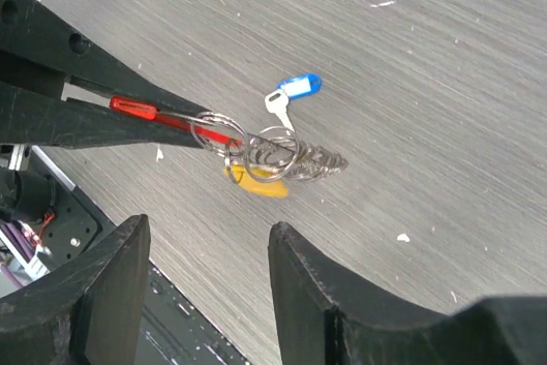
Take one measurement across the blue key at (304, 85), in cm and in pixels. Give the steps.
Real size ≈ 4.2 cm
Endpoints: (282, 91), (321, 81)
Apparent size = sqrt((321 - 282)^2 + (91 - 81)^2) = 40 px
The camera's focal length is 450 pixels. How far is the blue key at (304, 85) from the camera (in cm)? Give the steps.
Depth = focal length * real size / apparent size = 450 * 4.2 / 40 = 47.2 cm
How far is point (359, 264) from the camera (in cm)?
42.7
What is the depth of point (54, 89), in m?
0.173
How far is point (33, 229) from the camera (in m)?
0.569
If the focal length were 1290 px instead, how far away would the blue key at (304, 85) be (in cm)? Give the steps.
Depth = focal length * real size / apparent size = 1290 * 4.2 / 40 = 135.4 cm
